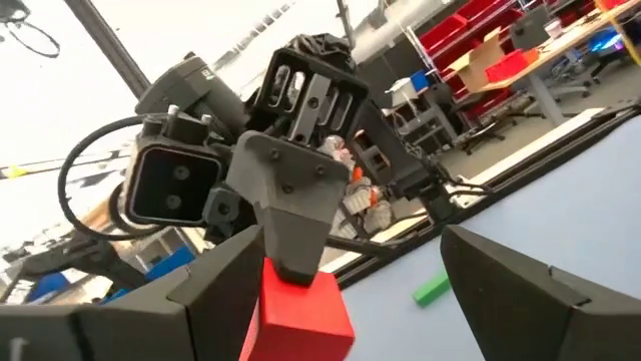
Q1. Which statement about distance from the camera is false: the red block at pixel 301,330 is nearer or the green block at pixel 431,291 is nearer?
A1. The green block is nearer.

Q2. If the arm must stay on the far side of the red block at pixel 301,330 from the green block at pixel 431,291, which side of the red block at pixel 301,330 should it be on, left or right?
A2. Left.

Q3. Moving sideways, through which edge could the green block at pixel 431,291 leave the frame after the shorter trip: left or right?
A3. Right.

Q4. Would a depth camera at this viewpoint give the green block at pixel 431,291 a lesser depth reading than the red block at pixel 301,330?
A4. No.

